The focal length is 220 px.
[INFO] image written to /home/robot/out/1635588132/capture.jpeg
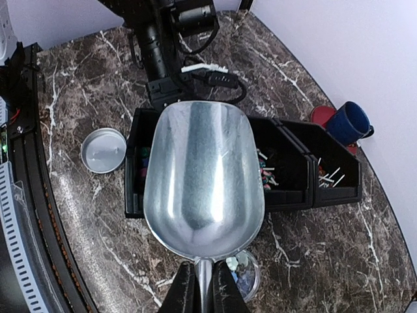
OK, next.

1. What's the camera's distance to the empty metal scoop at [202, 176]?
111mm
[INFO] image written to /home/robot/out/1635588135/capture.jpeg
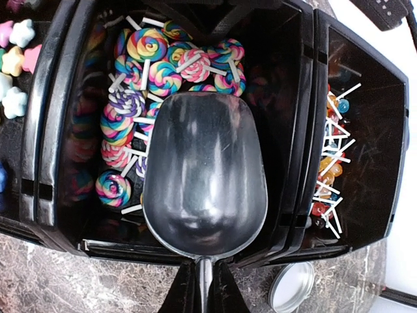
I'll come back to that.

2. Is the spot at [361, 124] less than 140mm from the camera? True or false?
false
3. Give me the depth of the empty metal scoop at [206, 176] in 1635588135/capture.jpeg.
96mm
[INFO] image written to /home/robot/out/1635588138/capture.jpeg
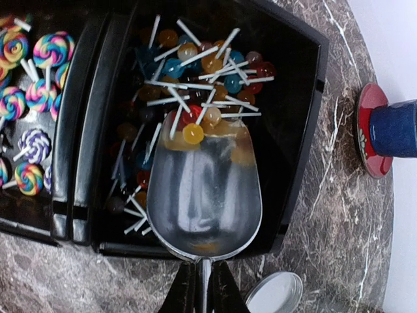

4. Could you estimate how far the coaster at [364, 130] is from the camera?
280mm
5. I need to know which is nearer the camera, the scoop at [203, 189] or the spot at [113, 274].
the scoop at [203, 189]
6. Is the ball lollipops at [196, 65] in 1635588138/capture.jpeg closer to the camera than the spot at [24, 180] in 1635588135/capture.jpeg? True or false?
false
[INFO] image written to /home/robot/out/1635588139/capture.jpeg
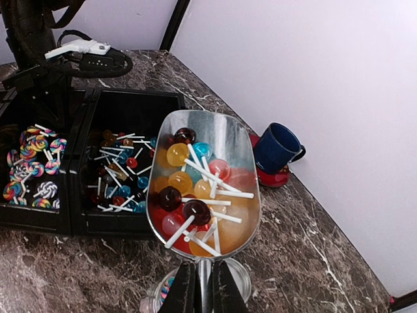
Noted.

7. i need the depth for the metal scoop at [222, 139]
154mm
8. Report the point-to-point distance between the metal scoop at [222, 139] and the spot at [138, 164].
163mm
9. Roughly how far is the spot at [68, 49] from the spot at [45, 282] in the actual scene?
277mm
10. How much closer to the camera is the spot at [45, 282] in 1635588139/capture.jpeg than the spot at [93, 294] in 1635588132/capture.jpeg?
86mm
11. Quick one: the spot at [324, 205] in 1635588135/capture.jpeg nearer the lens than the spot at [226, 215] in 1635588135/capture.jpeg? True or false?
false
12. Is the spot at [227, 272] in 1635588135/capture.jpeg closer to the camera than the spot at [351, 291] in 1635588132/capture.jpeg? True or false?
true
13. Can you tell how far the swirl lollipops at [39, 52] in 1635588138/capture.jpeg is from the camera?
115mm
